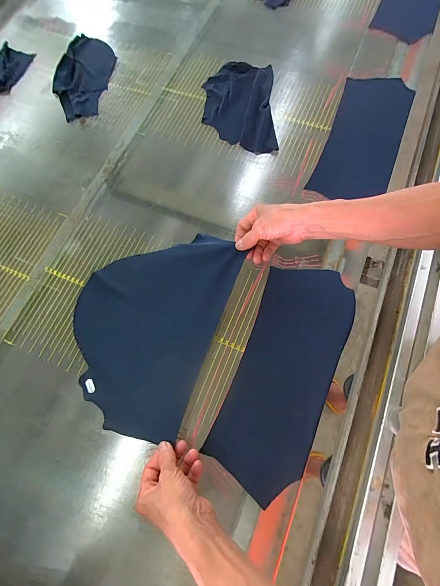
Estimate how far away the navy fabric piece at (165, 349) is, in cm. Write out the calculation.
Opposite edges: (198, 238), (122, 435)
Real span ≈ 35.6 cm
Span in pixels = √((198 − 122)² + (435 − 238)²) = 211 px
Focal length ≈ 290 px
Distance = focal length × real span / span in pixels = 290 × 35.6 / 211 = 48.9 cm
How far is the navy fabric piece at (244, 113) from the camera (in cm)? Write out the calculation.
Opposite edges: (244, 62), (244, 149)
Real span ≈ 19.8 cm
Span in pixels = 149 − 62 = 87 px
Distance = focal length × real span / span in pixels = 290 × 19.8 / 87 = 66.0 cm
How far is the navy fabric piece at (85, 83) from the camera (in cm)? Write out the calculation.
Opposite edges: (97, 38), (67, 122)
Real span ≈ 21.6 cm
Span in pixels = √((97 − 67)² + (122 − 38)²) = 89 px
Distance = focal length × real span / span in pixels = 290 × 21.6 / 89 = 70.4 cm
